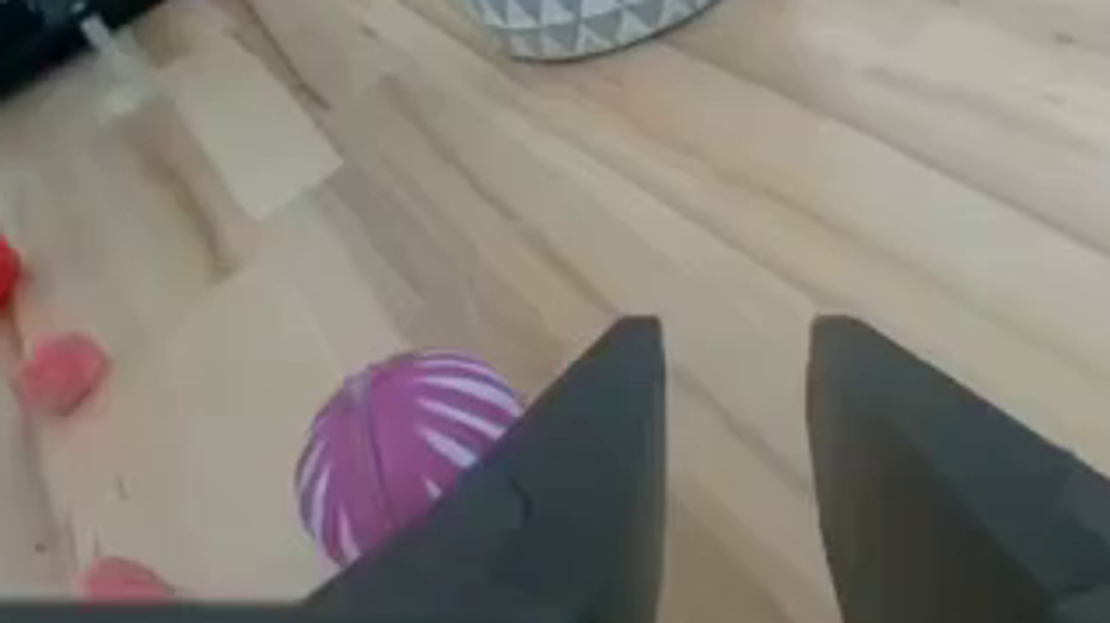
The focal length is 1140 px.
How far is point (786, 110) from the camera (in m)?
0.368
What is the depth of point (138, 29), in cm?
65.0
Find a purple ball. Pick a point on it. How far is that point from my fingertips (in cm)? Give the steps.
Where the fingertips would meet: at (752, 350), depth ≈ 10.9 cm
Purple ball: at (414, 418), depth ≈ 25.6 cm
Ahead = object depth − fingertip depth = 25.6 − 10.9 = 14.7 cm
Right of the fingertips ≈ -6.2 cm
Down from the fingertips ≈ 4.0 cm
Distance = √(ahead² + right² + down²) = √(14.7² + (-6.2)² + 4.0²) = 16.4 cm
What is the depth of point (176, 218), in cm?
45.4
